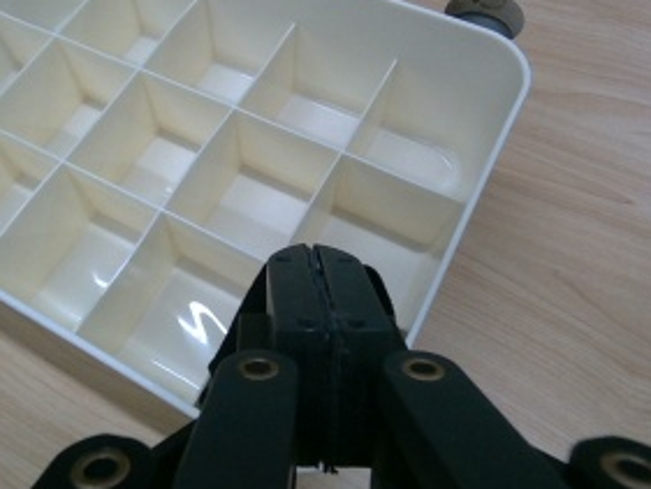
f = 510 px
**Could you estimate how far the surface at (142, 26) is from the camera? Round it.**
about 0.32 m

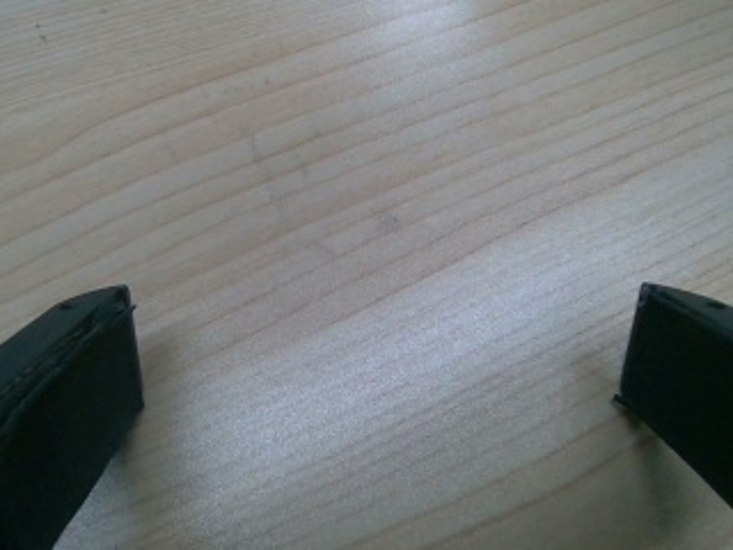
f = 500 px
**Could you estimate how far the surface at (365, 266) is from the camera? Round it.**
about 0.11 m

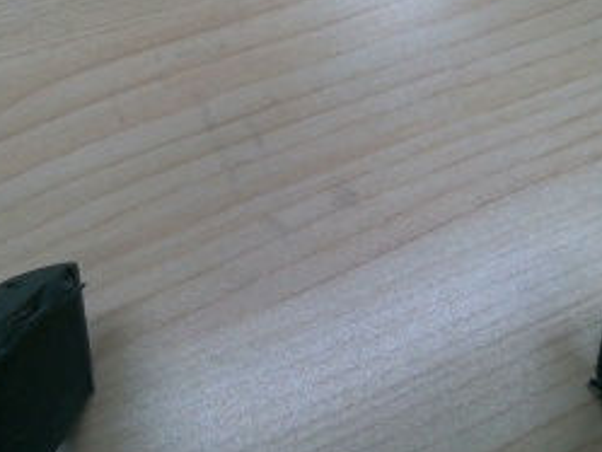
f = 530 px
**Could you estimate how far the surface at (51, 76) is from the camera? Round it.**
about 0.13 m

